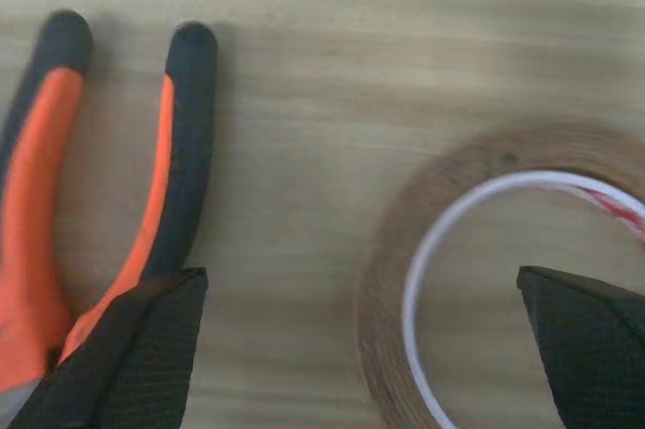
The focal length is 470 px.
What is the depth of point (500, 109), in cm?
13.9
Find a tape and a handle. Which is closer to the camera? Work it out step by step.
Tape: pixel (599, 165), depth ≈ 13.6 cm
Handle: pixel (29, 319), depth ≈ 11.3 cm
Depths: 11.3 < 13.6
Closer to the camera: handle
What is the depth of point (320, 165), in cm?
13.5
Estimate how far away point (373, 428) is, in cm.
11.9
